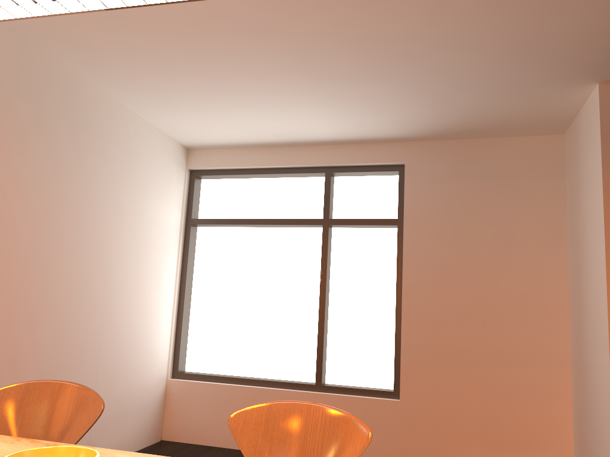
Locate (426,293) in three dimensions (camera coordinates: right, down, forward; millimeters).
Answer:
(1107, 587, 4800)

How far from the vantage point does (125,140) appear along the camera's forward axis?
457cm

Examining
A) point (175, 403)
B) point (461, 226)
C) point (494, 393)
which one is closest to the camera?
point (494, 393)

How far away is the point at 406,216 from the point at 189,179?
7.80 ft

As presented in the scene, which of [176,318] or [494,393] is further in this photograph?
[176,318]

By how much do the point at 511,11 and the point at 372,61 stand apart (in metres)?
0.94

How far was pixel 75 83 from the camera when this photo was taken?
394 cm

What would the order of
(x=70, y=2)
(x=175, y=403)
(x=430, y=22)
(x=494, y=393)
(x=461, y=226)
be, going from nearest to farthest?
(x=70, y=2)
(x=430, y=22)
(x=494, y=393)
(x=461, y=226)
(x=175, y=403)

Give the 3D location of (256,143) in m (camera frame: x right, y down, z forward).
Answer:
(-0.50, -0.87, 5.40)

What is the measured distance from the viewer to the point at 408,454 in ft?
15.1

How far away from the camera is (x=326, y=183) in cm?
532

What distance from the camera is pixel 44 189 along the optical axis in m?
3.64

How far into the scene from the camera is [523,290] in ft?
15.0

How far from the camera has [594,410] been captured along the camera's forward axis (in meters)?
3.69

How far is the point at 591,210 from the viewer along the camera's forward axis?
383 centimetres

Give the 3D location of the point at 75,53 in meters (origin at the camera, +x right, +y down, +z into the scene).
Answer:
(-1.58, -1.21, 3.64)

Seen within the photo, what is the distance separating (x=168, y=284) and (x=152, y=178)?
1.09m

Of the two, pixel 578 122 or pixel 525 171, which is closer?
pixel 578 122

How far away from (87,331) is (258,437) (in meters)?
3.01

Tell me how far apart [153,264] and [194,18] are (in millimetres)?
2601

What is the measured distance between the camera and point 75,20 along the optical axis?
127 inches

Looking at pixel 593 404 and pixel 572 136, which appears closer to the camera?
pixel 593 404

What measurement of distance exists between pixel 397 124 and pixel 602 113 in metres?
1.60
